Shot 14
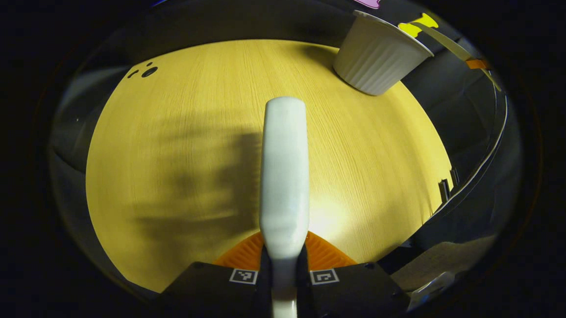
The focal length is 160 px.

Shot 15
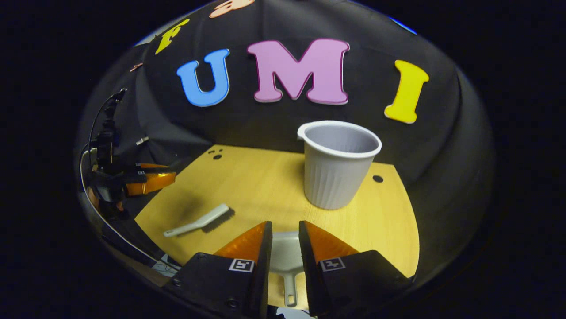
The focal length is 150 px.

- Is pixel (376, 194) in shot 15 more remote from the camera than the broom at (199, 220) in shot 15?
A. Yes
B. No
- A
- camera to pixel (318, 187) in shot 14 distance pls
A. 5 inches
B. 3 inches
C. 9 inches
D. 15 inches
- C
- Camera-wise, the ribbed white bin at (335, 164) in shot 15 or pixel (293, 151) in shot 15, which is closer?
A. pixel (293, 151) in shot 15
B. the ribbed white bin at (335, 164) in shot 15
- B
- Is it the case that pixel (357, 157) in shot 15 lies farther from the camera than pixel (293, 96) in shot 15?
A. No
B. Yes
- A
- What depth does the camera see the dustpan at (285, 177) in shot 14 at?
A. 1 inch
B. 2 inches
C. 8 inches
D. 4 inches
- D
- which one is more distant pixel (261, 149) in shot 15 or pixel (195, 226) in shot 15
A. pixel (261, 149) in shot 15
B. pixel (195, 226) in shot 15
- A
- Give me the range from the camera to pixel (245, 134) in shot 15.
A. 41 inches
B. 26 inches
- B
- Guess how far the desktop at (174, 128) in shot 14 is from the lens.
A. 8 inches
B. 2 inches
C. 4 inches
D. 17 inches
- A
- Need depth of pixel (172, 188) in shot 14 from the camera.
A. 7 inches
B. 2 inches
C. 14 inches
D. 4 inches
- A
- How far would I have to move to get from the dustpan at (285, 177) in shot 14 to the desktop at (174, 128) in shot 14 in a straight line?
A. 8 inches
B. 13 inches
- A
